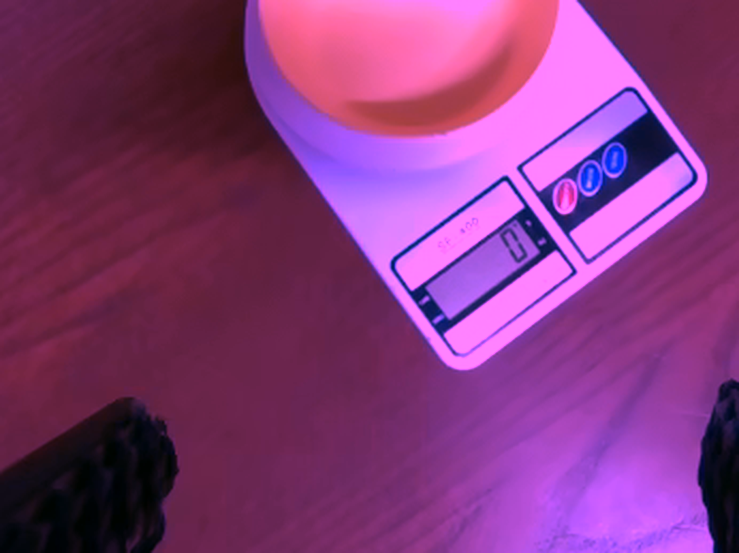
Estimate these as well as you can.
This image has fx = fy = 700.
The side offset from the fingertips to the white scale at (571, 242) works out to 0.06 meters right.
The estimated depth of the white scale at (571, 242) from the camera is 0.32 meters.
